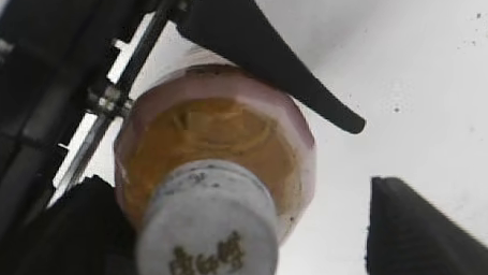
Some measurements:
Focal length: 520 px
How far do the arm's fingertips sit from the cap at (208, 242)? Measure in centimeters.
~2.1 cm
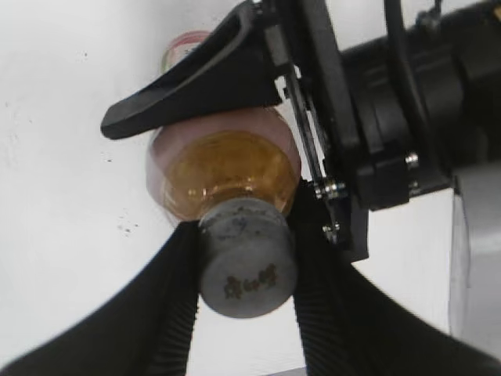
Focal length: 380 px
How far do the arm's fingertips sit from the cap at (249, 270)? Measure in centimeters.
~1.9 cm
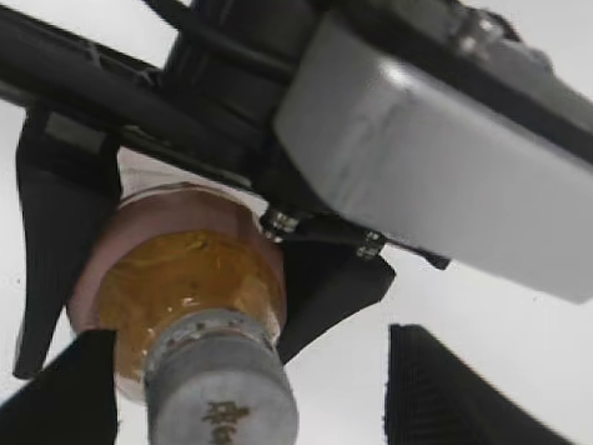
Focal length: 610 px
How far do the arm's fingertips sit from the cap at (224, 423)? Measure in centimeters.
~1.1 cm
